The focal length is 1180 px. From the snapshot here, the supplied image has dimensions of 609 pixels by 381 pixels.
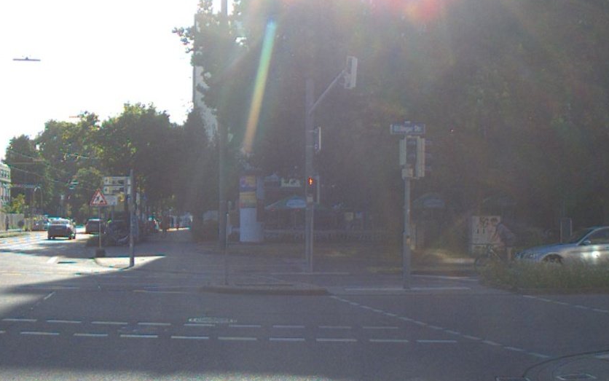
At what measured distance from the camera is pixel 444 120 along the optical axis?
143ft

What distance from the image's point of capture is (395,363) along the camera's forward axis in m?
13.9

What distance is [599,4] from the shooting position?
1722 inches

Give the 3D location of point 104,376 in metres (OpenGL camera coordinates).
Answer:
(-2.04, -1.82, -11.86)

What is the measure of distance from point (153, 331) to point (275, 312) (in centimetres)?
378

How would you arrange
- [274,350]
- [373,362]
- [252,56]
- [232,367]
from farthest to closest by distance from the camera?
[252,56]
[274,350]
[373,362]
[232,367]

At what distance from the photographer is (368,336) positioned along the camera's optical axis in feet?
55.2

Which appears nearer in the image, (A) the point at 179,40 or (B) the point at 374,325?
(B) the point at 374,325

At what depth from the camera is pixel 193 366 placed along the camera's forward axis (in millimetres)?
12918

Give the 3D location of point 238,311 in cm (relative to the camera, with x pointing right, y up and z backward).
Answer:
(-115, -200, -2037)

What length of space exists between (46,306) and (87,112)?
58.8 meters

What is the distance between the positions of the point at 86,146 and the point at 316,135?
39.4 m

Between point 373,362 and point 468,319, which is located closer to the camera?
point 373,362

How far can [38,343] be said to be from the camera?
14812mm

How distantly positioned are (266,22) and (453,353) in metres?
37.5

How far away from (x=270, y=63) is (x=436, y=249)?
33.3 ft

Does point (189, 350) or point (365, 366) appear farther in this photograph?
point (189, 350)

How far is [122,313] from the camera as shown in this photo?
19527 mm

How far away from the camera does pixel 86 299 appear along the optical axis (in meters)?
22.5

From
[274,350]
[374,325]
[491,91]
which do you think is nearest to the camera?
[274,350]

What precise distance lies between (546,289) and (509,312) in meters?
4.30

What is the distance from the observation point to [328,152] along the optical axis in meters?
47.1

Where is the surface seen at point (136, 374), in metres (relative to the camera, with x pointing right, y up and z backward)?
(-1.77, -1.85, -12.29)
